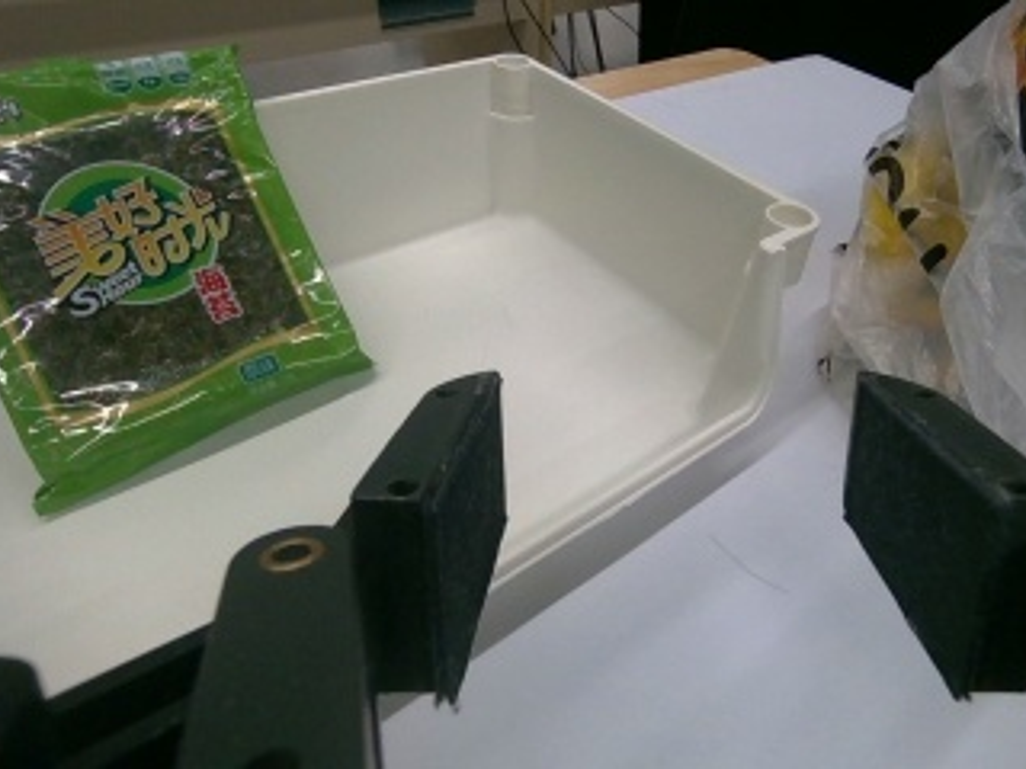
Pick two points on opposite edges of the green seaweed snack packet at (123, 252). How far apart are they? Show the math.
True size ≈ 13.0 cm
Endpoints: (41, 66), (204, 435)
Size in the image = √((204 - 41)² + (435 - 66)²) = 403 px
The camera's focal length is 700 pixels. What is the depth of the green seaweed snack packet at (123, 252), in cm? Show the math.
Depth = focal length × true size / size in the image = 700 × 13.0 / 403 = 22.6 cm
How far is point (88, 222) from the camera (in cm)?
22.8
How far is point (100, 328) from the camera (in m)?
0.23
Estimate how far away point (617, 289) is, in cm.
33.2
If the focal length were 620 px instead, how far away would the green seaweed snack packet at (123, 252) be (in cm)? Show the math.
Depth = focal length × true size / size in the image = 620 × 13.0 / 403 = 20.0 cm
